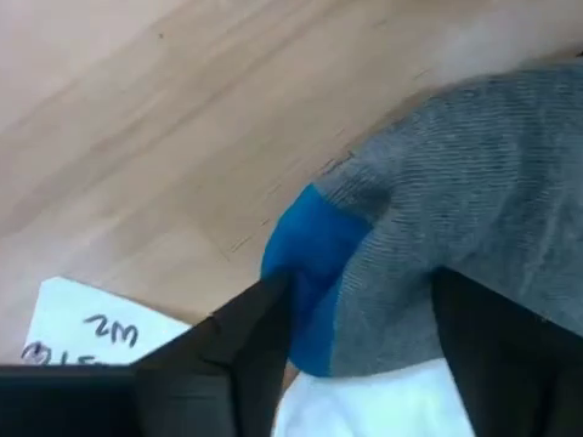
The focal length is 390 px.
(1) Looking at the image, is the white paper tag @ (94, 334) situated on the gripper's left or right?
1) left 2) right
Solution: 1
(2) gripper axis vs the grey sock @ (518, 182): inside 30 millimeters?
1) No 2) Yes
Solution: 1
